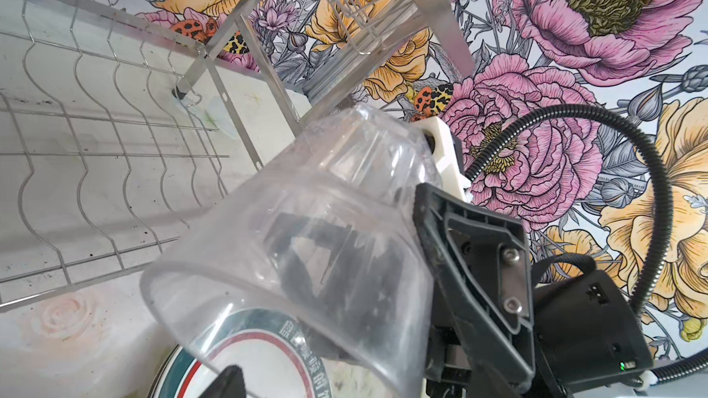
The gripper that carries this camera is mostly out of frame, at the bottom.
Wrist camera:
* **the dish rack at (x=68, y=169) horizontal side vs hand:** Left
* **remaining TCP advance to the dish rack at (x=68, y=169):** 224mm
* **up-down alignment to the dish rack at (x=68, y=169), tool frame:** Down by 24mm
